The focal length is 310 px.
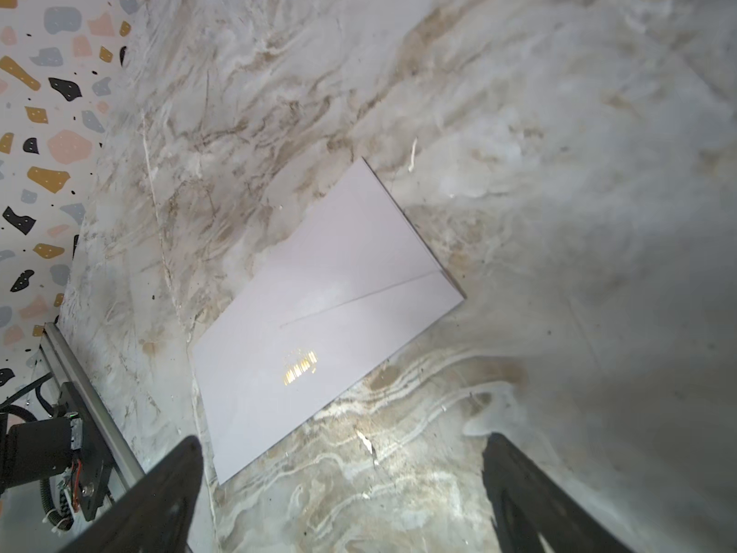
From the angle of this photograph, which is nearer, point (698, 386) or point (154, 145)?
point (698, 386)

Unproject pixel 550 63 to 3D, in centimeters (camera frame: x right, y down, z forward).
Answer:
(8.5, -9.4, 15.3)

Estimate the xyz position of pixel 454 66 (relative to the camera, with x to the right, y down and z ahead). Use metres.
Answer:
(0.047, -0.111, 0.178)

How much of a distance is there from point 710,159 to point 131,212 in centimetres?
52.5

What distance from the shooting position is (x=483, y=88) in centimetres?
16.8

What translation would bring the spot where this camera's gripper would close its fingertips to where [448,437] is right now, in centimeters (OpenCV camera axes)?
(4.6, 2.2, 5.8)

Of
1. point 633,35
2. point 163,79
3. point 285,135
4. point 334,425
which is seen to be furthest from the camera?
point 163,79

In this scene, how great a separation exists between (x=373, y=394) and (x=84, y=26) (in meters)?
0.773

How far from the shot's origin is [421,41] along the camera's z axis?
0.192 meters

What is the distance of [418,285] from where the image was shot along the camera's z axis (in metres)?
0.171

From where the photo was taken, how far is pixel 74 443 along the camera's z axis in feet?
1.147

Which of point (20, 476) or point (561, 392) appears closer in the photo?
point (561, 392)

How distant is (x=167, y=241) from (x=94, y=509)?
0.948 ft

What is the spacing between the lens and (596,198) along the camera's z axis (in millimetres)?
137

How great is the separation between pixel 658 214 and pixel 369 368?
14.0cm

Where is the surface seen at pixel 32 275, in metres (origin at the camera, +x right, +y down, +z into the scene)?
(-0.617, -0.002, 0.519)

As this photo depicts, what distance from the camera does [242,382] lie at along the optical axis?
23.0 cm

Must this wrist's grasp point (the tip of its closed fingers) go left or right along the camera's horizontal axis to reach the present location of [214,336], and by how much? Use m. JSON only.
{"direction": "left", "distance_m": 0.124}

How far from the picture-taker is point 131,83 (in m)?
0.469

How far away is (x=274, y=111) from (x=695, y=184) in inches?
10.32

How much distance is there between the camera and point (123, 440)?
326mm

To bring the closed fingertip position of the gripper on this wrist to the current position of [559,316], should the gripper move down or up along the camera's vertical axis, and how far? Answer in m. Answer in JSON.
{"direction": "up", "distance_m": 0.034}

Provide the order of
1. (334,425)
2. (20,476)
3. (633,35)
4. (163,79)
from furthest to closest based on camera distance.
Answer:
(163,79) > (20,476) > (334,425) > (633,35)

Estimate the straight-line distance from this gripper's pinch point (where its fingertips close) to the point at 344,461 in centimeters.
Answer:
9.8

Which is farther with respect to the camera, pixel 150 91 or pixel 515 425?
pixel 150 91

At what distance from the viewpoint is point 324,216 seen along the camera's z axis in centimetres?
21.3

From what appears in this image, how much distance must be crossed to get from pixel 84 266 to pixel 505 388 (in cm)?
61.8
